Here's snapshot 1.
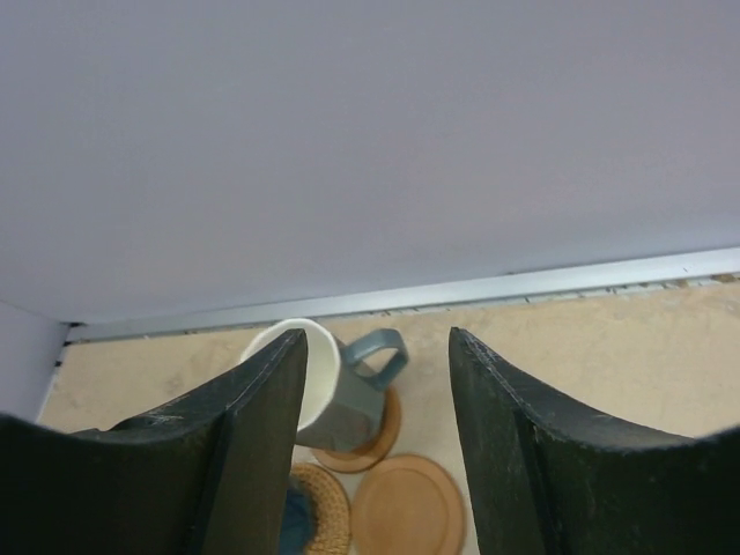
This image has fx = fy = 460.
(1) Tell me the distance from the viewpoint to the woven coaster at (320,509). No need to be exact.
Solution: about 37 cm
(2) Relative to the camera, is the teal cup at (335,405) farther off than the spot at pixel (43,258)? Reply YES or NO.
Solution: NO
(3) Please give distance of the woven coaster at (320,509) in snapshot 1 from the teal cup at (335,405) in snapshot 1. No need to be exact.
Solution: about 14 cm
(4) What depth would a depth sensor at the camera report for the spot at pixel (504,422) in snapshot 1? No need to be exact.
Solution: about 8 cm
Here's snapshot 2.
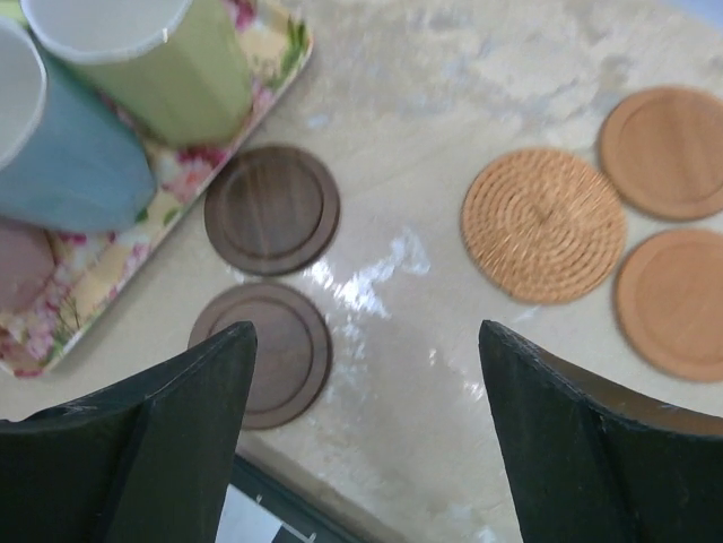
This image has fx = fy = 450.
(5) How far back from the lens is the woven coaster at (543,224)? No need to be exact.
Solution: about 27 cm
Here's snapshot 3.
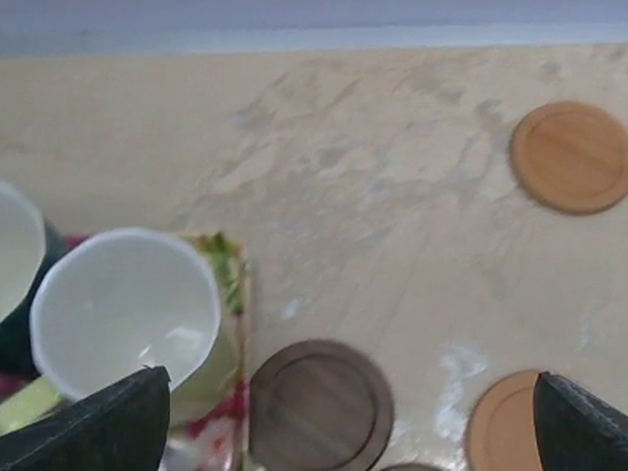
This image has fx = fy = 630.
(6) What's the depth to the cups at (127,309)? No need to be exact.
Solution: about 33 cm
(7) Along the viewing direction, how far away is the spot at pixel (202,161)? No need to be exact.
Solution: about 45 cm
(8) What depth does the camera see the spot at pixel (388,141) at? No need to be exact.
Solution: about 45 cm
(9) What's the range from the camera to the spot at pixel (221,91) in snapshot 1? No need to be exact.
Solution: about 26 cm
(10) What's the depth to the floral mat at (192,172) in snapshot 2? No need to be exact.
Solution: about 30 cm
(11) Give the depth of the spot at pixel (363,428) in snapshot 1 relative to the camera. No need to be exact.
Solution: about 34 cm
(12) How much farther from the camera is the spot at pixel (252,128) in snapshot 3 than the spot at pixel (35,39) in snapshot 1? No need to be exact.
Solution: 22 cm
